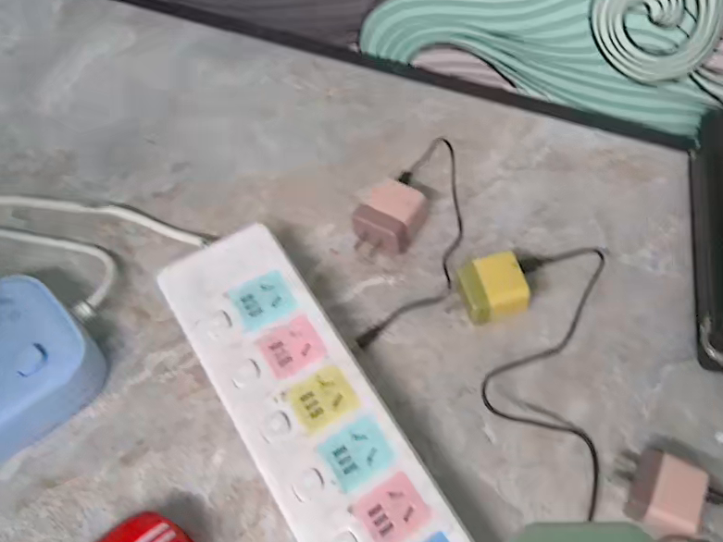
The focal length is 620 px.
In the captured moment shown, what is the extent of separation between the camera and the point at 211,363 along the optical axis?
1.458 ft

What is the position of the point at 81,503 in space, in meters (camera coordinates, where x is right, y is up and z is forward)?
(-0.156, -0.131, 0.437)

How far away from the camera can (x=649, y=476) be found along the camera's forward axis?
14.18 inches

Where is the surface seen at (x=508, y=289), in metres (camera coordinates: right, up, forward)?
(0.108, -0.012, 0.450)

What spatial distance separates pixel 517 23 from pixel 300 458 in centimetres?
39.6

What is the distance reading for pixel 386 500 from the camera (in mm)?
378

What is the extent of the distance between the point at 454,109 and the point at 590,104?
13.1 cm

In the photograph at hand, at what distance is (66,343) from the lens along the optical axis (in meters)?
0.470

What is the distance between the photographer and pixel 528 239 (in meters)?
0.502

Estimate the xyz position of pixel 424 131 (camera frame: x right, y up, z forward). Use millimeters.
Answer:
(61, 116, 579)

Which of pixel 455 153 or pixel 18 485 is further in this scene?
pixel 455 153

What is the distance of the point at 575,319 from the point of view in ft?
1.485

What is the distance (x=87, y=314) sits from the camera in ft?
1.642

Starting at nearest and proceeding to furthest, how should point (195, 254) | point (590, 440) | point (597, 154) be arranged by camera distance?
point (590, 440)
point (195, 254)
point (597, 154)

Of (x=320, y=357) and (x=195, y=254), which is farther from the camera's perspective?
(x=195, y=254)

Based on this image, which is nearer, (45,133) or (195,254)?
(195,254)

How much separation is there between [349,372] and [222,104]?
0.295 m

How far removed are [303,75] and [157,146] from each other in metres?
0.136

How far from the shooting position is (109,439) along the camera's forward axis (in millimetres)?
457

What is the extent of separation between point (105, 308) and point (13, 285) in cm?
5.0

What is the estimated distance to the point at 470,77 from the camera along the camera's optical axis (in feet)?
2.044

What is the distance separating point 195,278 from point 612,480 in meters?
0.311

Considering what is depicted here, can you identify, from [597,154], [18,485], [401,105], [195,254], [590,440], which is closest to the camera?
[590,440]
